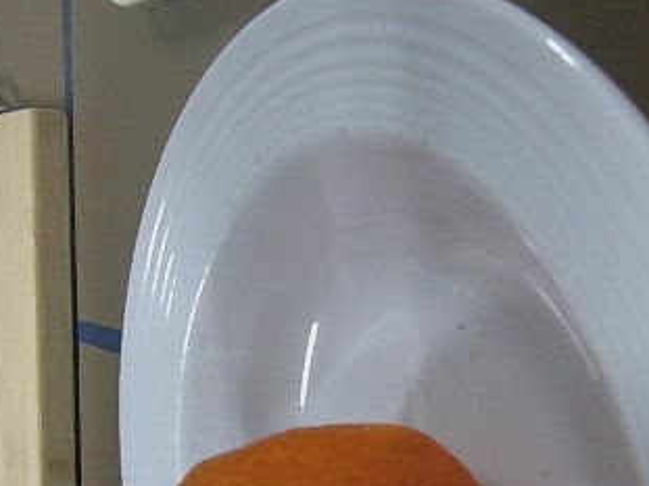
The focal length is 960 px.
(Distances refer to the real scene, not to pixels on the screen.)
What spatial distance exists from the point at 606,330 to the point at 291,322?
11.5 cm

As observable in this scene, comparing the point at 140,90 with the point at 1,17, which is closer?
the point at 140,90

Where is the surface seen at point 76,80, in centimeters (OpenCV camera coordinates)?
(-10.1, -6.6, 41.1)

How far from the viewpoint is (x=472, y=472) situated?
0.199 metres

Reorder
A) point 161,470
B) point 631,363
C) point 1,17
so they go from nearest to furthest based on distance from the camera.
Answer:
point 631,363
point 161,470
point 1,17

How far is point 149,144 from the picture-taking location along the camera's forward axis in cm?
35.1

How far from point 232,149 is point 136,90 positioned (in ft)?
0.454

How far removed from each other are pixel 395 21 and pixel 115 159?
22.0 cm

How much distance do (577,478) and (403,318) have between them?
57mm

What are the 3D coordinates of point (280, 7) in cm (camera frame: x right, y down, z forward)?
(-0.9, -4.8, 20.5)

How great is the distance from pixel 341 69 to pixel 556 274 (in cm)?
6.8

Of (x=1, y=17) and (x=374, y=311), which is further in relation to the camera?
(x=1, y=17)

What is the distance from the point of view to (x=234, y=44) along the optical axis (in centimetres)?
22.1

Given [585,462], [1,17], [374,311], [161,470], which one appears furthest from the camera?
[1,17]

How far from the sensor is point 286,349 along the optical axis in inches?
9.66

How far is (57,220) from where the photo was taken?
419 mm

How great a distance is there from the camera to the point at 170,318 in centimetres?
26.6

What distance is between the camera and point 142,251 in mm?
268

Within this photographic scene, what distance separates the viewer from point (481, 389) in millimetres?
196

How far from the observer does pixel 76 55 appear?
0.411 metres

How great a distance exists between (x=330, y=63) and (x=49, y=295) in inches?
10.27

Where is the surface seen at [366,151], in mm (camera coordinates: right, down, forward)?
(8, -18, 195)

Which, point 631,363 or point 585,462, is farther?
point 585,462
